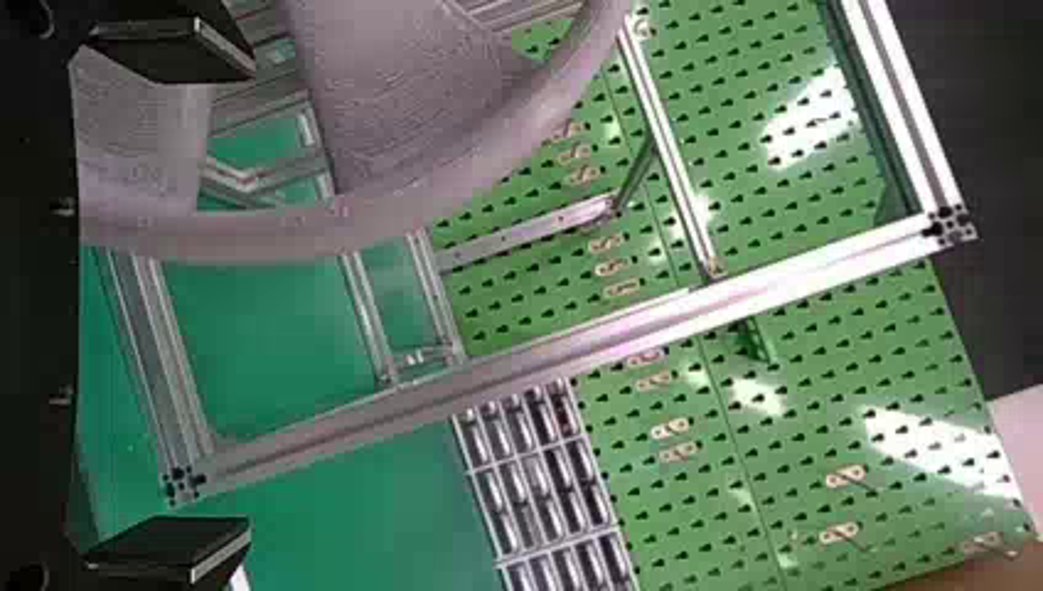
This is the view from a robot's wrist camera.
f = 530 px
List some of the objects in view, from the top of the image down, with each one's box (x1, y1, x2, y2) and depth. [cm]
- aluminum profile frame: [189, 0, 974, 495], 27.1 cm
- green perforated metal panel: [433, 2, 888, 355], 111.2 cm
- aluminum profile frame: [617, 15, 726, 278], 65.8 cm
- aluminum profile frame: [317, 172, 399, 387], 67.3 cm
- aluminum profile frame: [406, 229, 465, 367], 109.1 cm
- aluminum profile frame: [98, 251, 216, 478], 28.5 cm
- green perforated metal panel: [576, 263, 1033, 591], 106.7 cm

